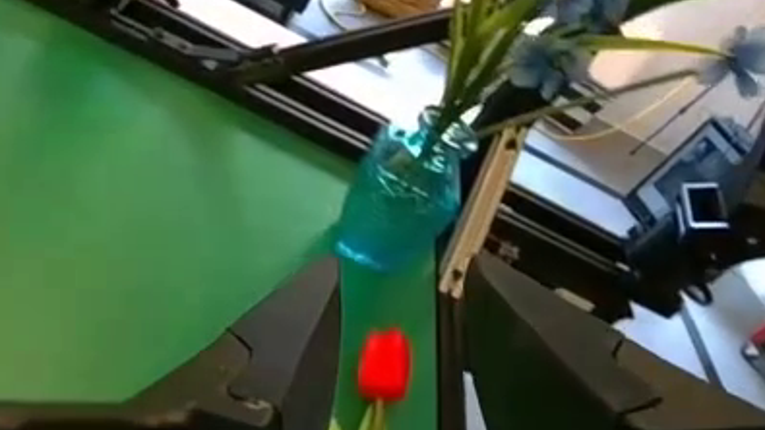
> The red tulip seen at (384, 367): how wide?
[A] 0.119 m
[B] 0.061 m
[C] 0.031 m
C
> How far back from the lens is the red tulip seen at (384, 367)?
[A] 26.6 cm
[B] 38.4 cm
B
